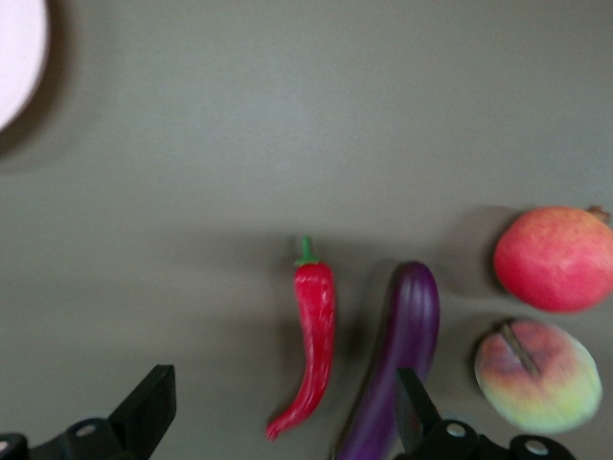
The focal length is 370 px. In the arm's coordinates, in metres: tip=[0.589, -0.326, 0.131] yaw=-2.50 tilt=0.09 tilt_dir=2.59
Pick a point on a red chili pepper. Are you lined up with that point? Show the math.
Red chili pepper: at (313, 282)
Going straight down, the gripper lands at: (291, 281)
Offset right in the picture ≈ 0.018 m
Offset up in the picture ≈ 0.005 m
Picture right, in the arm's axes = (cos(yaw), sin(yaw)) = (cos(-2.50), sin(-2.50)) = (-0.801, -0.598)
Picture up, in the arm's axes = (-sin(yaw), cos(yaw)) = (0.598, -0.801)
Move = offset right × picture right + offset up × picture up = 0.018 × (-0.801, -0.598) + 0.005 × (0.598, -0.801) = (-0.011, -0.015) m
Target = tip + move = (0.589, -0.326) + (-0.011, -0.015) = (0.578, -0.341) m
Length of the move = √((-0.011)² + (-0.015)²) = 0.019 m
Lined up (within 0.02 m)? 0.019 < 0.02, so yes
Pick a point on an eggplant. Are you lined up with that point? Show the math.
Eggplant: at (409, 331)
Going straight down, the gripper lands at: (291, 281)
Offset right in the picture ≈ 0.086 m
Offset up in the picture ≈ -0.028 m
Picture right, in the arm's axes = (cos(yaw), sin(yaw)) = (cos(-2.50), sin(-2.50)) = (-0.801, -0.598)
Picture up, in the arm's axes = (-sin(yaw), cos(yaw)) = (0.598, -0.801)
Move = offset right × picture right + offset up × picture up = 0.086 × (-0.801, -0.598) + (-0.028) × (0.598, -0.801) = (-0.086, -0.029) m
Target = tip + move = (0.589, -0.326) + (-0.086, -0.029) = (0.503, -0.355) m
Length of the move = √((-0.086)² + (-0.029)²) = 0.091 m
Lined up (within 0.02 m)? 0.091 ≥ 0.02, so no
